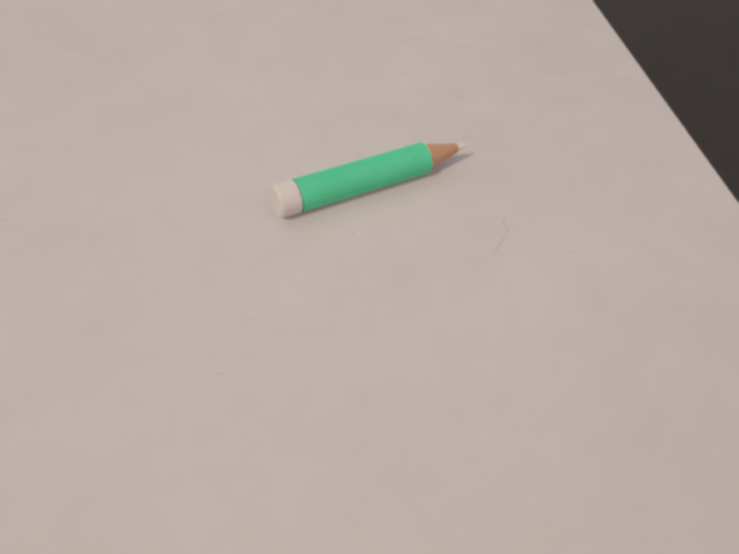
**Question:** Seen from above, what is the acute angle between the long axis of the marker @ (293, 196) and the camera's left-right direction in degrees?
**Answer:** 29

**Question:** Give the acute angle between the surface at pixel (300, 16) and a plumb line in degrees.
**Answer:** 90

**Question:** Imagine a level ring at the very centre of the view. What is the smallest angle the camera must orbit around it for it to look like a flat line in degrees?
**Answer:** 39

